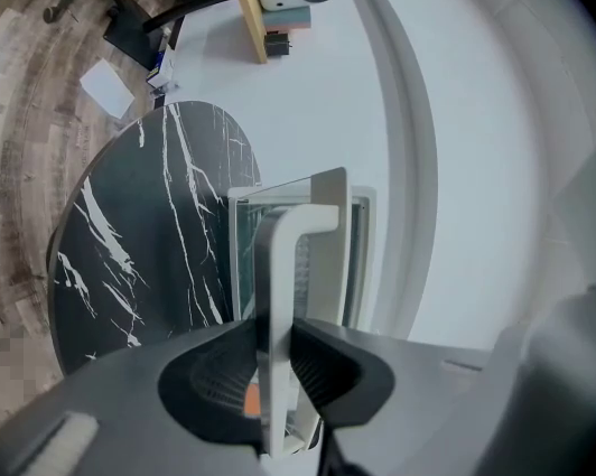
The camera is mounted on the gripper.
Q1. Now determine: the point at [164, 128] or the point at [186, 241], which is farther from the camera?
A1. the point at [186, 241]

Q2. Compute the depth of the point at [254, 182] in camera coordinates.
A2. ~53.2 centimeters

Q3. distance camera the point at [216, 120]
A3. ~24.2 centimeters

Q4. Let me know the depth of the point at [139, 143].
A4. ~9.9 centimeters

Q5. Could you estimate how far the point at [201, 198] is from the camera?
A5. ~21.5 centimeters

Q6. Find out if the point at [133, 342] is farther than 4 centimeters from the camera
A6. yes

